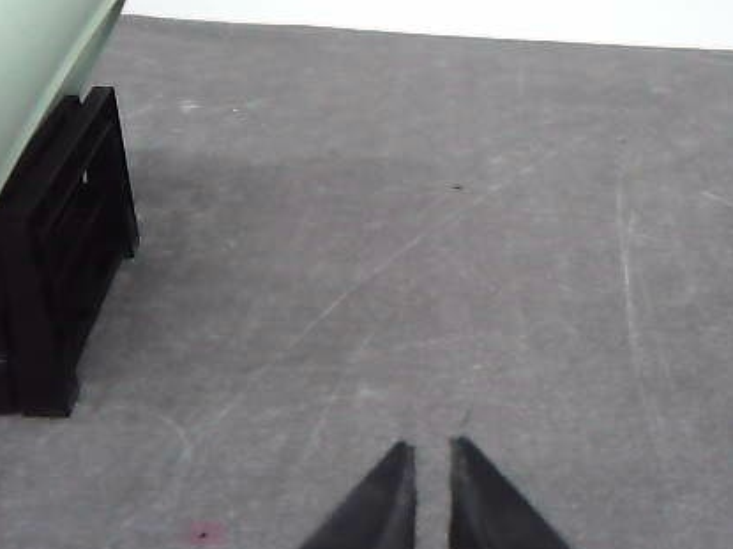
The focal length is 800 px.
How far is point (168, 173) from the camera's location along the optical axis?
1.483ft

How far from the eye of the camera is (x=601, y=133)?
0.526m

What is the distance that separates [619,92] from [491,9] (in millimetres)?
150

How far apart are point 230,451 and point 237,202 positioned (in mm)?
180

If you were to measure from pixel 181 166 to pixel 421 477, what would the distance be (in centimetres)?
26.1

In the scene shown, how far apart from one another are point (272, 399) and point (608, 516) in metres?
0.127

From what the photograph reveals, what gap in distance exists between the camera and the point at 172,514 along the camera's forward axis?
0.257 meters

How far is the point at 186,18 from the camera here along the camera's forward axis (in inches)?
27.03

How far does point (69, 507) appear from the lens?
10.20 inches

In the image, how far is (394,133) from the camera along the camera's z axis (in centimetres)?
51.2

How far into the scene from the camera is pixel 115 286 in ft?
1.186

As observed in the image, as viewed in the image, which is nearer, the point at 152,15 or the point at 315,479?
the point at 315,479

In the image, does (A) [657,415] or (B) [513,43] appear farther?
(B) [513,43]

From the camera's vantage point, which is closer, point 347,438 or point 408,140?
point 347,438

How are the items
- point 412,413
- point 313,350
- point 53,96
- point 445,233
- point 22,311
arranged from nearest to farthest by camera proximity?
1. point 53,96
2. point 22,311
3. point 412,413
4. point 313,350
5. point 445,233

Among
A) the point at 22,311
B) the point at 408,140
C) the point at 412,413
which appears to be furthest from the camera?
the point at 408,140

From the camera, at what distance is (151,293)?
0.357 m

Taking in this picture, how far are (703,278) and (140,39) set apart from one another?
1.518ft

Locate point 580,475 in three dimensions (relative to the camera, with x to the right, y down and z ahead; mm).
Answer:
(74, 70, 272)

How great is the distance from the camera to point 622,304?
0.359m

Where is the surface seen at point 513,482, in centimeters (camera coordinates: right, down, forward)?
(5.0, 7.1, 26.9)

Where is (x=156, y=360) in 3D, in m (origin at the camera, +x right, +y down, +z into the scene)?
(-0.081, 0.034, 0.320)

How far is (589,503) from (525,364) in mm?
73
